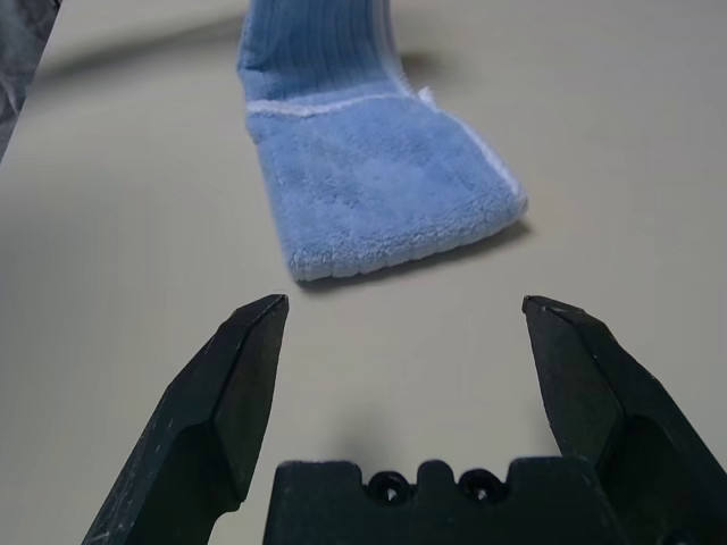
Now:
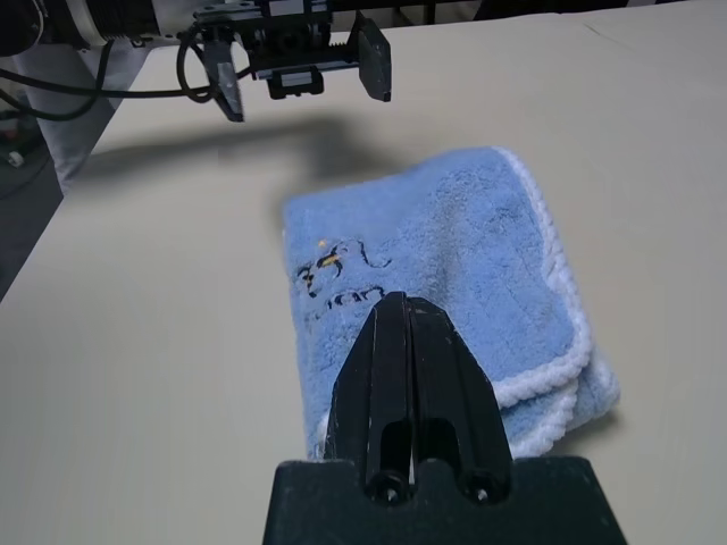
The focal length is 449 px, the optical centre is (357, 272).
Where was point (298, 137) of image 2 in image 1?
hidden
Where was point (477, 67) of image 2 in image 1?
out of view
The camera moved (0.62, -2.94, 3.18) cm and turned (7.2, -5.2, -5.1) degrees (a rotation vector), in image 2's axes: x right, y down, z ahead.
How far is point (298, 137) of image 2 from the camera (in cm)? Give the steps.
Same point in image 1: hidden, so can't triangulate
Estimated depth ≈ 38.0 cm
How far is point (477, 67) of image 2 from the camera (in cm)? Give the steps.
Same point in image 1: out of view, so can't triangulate
Estimated depth ≈ 47.9 cm
